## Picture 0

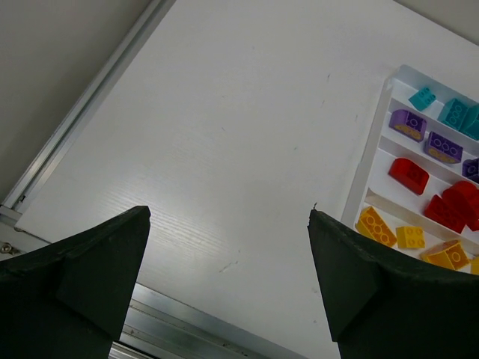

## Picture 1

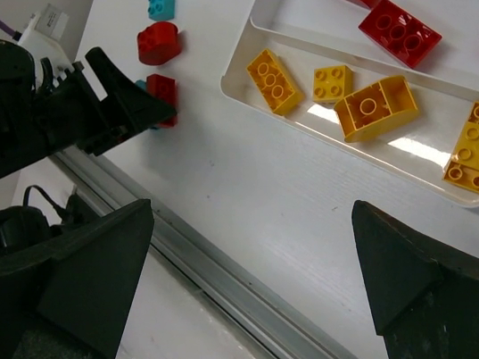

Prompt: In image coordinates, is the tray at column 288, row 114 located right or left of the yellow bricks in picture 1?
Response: left

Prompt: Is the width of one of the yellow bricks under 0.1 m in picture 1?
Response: Yes

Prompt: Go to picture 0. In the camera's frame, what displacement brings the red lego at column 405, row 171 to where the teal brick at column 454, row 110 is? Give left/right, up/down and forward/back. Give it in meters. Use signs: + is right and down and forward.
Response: 0.125, -0.113, 0.062

